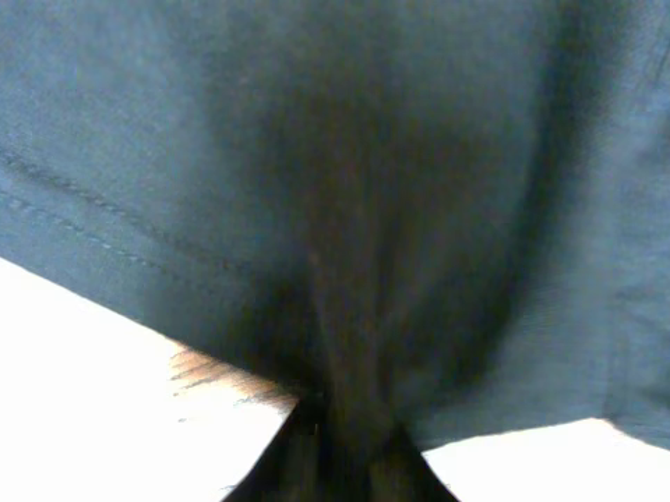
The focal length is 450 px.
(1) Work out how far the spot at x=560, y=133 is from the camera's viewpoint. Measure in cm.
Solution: The depth of the spot at x=560, y=133 is 8.5 cm.
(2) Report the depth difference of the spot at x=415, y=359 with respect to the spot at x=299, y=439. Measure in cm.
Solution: The extra depth of the spot at x=415, y=359 over the spot at x=299, y=439 is 2.9 cm.
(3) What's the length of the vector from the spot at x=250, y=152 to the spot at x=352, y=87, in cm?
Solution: The spot at x=250, y=152 and the spot at x=352, y=87 sit about 2.3 cm from each other.
